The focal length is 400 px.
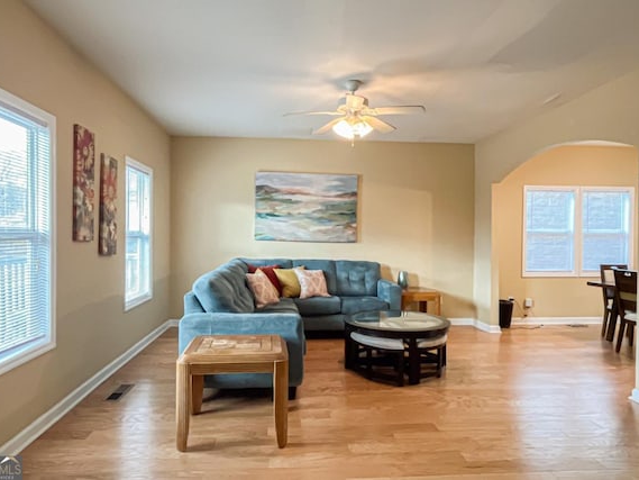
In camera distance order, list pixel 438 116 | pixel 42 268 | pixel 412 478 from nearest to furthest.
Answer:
pixel 412 478, pixel 42 268, pixel 438 116

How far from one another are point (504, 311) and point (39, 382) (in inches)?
209

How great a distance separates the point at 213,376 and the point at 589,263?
5.63 meters

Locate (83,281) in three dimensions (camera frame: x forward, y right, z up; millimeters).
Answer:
(3022, -1820, -320)

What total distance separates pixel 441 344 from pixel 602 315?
3.86m

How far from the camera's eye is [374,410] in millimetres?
2905

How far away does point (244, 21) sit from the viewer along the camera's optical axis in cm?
248

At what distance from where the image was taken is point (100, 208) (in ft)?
10.9

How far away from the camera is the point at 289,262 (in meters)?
5.44

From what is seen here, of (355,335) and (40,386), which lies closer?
(40,386)

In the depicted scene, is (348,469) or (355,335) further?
(355,335)

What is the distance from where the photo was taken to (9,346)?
7.28 feet

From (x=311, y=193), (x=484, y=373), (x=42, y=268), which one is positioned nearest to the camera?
(x=42, y=268)

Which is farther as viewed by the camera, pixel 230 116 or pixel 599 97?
pixel 230 116

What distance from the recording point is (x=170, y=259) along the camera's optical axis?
5509 mm

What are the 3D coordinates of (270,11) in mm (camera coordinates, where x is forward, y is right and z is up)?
(2372, -297, 1363)

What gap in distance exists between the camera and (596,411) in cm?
297

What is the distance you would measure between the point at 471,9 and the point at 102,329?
3.62m

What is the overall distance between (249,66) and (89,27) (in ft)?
3.68

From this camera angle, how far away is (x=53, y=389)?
2.62 metres

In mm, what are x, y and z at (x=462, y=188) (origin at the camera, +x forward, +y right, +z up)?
(5881, 2084, 757)

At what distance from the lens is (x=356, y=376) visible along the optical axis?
3.63 m

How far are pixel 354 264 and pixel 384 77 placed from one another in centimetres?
277
